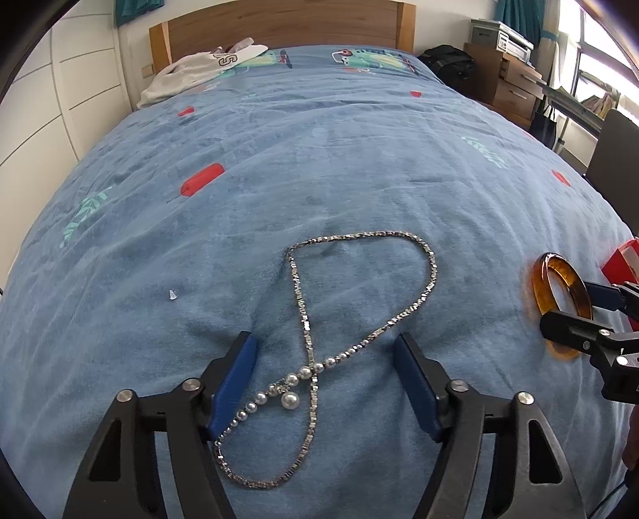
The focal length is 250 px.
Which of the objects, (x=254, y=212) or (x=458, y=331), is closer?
(x=458, y=331)

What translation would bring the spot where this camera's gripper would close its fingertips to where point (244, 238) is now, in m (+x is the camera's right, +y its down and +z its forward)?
(-0.049, -0.055, 0.014)

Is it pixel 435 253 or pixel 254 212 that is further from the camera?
pixel 254 212

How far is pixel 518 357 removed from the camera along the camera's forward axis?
95 mm

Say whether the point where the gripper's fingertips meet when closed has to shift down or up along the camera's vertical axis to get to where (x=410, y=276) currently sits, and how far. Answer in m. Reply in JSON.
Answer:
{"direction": "up", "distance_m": 0.032}

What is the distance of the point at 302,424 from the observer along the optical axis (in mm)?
85

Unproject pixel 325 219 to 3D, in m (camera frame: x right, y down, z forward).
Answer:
(0.001, -0.033, 0.154)

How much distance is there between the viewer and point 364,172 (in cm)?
18.9

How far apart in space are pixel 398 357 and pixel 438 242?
0.081m

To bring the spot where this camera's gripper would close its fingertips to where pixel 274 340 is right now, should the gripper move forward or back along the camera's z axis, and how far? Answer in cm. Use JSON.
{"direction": "back", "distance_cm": 2.3}

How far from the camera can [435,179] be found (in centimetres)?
18.8

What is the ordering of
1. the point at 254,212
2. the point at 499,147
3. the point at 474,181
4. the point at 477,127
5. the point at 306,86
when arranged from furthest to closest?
the point at 306,86 > the point at 477,127 > the point at 499,147 > the point at 474,181 > the point at 254,212

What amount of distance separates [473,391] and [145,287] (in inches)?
6.73

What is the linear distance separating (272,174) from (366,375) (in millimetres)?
166

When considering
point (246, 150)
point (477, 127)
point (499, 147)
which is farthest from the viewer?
point (477, 127)

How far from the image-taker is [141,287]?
4.78 inches

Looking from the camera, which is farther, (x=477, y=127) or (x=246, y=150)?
(x=477, y=127)

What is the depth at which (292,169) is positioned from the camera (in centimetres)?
19.2

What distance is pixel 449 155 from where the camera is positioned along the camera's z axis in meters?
0.225

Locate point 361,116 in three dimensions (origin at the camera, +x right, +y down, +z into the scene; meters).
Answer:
(0.052, -0.215, 0.289)

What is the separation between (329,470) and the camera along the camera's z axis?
0.240 ft

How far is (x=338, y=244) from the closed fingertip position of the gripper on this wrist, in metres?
0.052

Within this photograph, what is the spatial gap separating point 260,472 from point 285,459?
0.012 metres

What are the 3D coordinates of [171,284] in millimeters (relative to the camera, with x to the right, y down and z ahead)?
(-89, 7, 123)

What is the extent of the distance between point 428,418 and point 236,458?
76 mm

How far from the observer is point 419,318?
113 mm

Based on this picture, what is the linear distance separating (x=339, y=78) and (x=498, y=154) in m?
0.498
